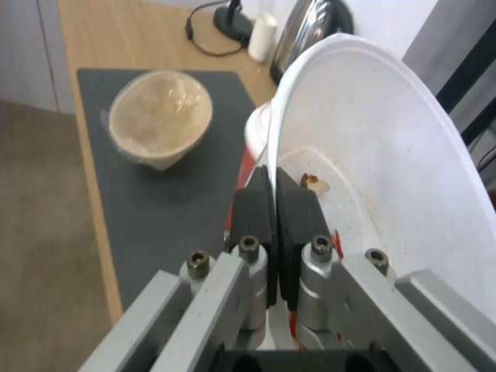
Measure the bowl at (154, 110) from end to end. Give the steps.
Physical span ≈ 16.3 cm
Opposite edges: (130, 82), (188, 150)
Span in pixels = √((188 − 130)² + (150 − 82)²) = 89 px
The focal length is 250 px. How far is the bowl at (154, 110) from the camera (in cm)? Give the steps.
Depth = focal length × physical span ÷ span in pixels = 250 × 16.3 ÷ 89 = 45.8 cm
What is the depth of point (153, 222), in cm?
40.8
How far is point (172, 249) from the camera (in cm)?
39.7
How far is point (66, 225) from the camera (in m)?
1.160
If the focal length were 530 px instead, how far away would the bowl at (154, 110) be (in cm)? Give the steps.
Depth = focal length × physical span ÷ span in pixels = 530 × 16.3 ÷ 89 = 97.1 cm
